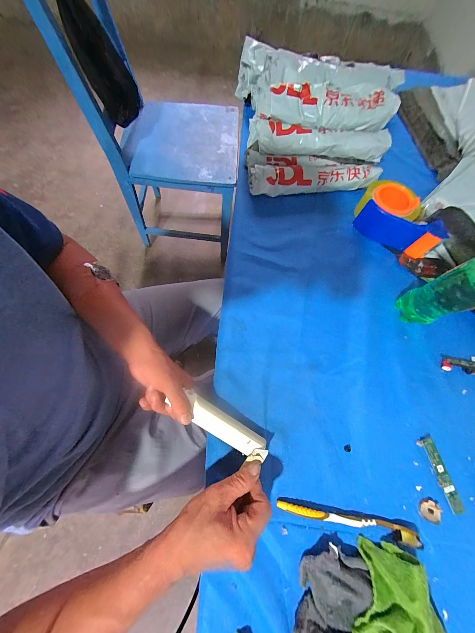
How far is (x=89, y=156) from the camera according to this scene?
4.231 ft

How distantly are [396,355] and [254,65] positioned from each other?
2.342ft

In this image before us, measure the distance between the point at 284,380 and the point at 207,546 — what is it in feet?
0.685

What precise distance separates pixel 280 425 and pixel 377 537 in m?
0.181

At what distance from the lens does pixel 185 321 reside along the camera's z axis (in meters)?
0.494

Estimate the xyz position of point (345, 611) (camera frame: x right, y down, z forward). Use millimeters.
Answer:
(128, 348, 256)

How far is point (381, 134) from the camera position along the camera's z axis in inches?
16.64

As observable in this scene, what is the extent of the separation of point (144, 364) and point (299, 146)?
0.496 metres

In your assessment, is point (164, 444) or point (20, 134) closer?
point (164, 444)

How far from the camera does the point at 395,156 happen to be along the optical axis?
542mm

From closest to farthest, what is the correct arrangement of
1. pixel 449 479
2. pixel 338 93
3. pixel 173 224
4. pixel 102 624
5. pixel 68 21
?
pixel 102 624 → pixel 449 479 → pixel 338 93 → pixel 68 21 → pixel 173 224

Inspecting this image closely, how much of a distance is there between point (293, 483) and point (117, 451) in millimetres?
287

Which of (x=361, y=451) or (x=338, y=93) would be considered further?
(x=338, y=93)

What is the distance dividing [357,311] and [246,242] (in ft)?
0.787

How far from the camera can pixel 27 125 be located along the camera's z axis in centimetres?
129.4

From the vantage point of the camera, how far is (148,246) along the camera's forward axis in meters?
1.111

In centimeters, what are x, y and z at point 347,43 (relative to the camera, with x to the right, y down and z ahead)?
(79.4, -197.8, 157.4)

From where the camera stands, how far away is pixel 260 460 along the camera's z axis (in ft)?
0.913

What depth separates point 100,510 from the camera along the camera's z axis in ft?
1.192

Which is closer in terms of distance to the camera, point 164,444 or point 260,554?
point 260,554

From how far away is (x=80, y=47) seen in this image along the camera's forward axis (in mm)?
513

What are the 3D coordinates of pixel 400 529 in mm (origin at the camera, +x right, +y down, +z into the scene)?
(214, 278, 284)

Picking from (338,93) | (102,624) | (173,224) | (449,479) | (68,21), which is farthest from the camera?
(173,224)
